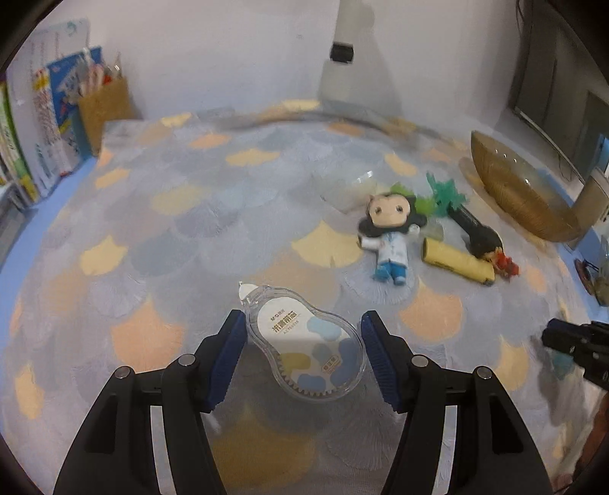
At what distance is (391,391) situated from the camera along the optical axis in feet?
0.214

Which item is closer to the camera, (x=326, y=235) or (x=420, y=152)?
(x=326, y=235)

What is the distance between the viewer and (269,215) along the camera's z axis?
187 millimetres

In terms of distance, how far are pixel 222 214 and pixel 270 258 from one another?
61 mm

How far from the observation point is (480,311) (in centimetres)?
14.5

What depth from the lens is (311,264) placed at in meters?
0.159

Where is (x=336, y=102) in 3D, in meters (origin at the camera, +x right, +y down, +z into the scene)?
(0.049, -0.212, 0.277)

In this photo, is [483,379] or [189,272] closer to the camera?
[483,379]

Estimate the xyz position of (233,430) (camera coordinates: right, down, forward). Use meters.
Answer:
(-0.034, 0.087, 0.088)

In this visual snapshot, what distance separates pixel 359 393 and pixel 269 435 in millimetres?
52

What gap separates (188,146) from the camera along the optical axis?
0.260 metres

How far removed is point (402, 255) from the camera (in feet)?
0.490

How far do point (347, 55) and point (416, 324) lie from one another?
32.9 centimetres

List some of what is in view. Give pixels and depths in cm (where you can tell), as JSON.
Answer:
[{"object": "green palm toy", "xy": [445, 192], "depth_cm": 19.6}, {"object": "amber glass bowl", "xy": [525, 190]}, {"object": "patterned tablecloth", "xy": [190, 229], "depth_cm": 16.9}, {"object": "cardboard holder", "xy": [105, 110]}, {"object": "small doll", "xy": [390, 236], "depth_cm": 15.7}, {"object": "clear correction tape dispenser", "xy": [308, 343]}]

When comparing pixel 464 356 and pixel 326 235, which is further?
pixel 326 235

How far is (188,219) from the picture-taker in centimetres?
17.6

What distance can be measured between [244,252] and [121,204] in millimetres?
151

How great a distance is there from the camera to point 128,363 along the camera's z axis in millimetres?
98
